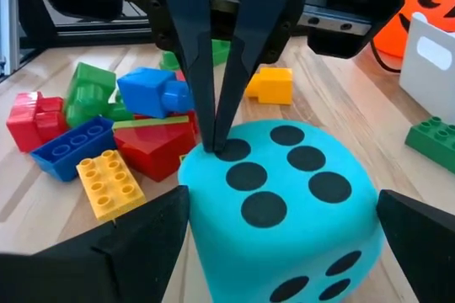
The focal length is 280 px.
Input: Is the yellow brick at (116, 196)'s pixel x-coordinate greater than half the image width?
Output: no
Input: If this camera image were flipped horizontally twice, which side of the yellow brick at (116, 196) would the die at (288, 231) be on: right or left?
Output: right
